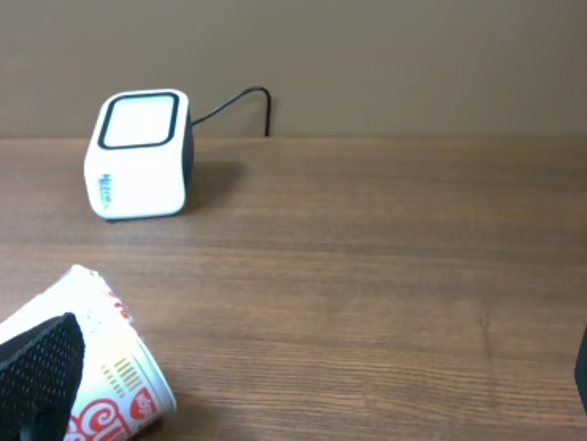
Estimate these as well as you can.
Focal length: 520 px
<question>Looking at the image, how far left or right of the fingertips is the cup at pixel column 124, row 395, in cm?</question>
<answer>Left by 9.7 cm.</answer>
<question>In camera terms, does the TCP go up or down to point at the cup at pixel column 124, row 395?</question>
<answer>Down.</answer>
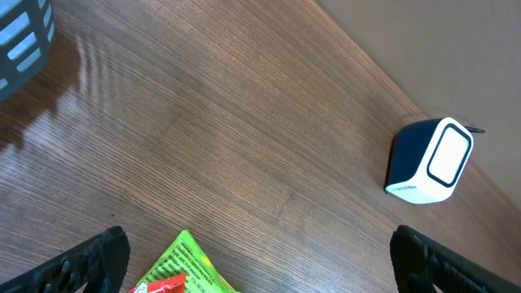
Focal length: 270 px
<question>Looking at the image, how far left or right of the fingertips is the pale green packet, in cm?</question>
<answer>Left by 6.8 cm.</answer>
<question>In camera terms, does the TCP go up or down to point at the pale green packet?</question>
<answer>Down.</answer>
